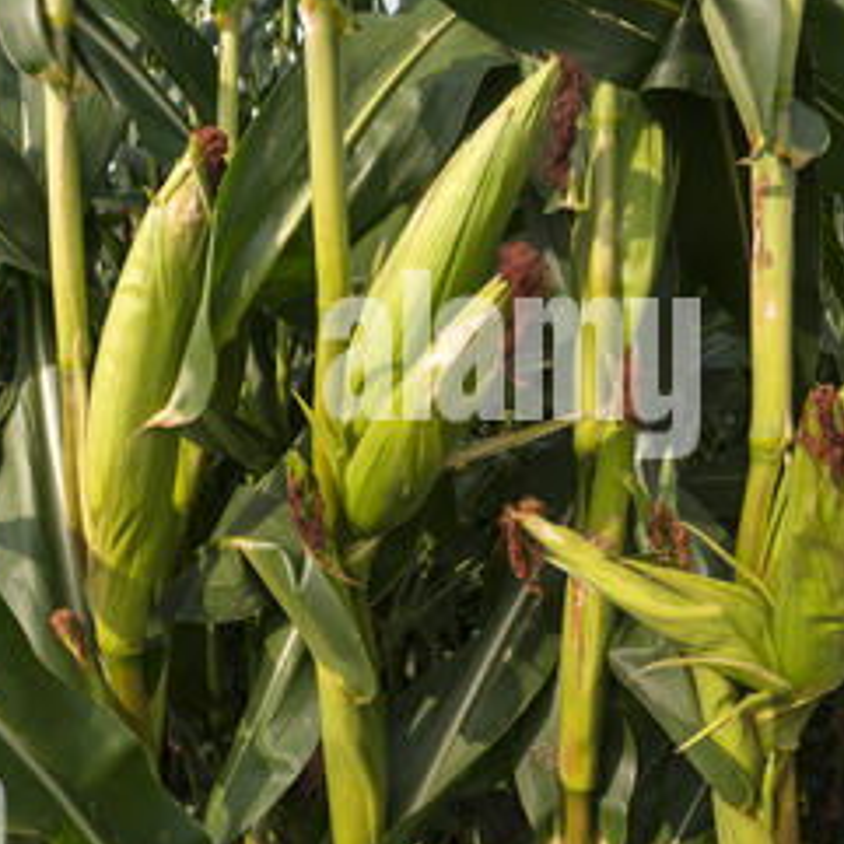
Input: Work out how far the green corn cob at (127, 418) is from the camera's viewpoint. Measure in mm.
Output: 787 millimetres
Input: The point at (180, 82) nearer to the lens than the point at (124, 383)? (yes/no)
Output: no
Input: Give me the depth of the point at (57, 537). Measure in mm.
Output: 865 millimetres
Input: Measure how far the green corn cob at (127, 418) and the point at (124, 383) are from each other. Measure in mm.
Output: 16 millimetres
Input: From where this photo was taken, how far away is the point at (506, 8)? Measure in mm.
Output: 771 millimetres
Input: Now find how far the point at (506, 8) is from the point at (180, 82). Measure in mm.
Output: 220 millimetres
